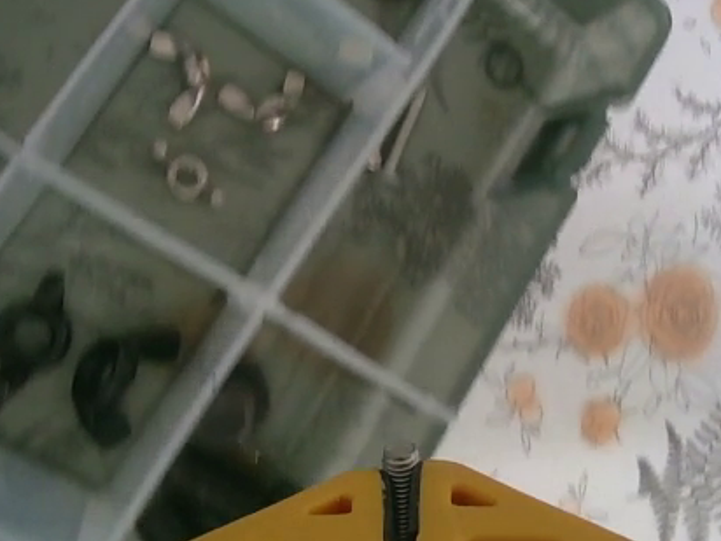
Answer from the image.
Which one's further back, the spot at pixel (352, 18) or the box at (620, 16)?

box at (620, 16)

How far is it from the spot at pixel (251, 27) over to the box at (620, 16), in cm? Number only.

12.3

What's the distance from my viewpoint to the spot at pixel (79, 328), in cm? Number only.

20.9

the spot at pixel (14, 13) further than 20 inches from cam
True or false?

False

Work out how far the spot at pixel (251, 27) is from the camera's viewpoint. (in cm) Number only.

21.5

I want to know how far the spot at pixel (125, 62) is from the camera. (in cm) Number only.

20.0

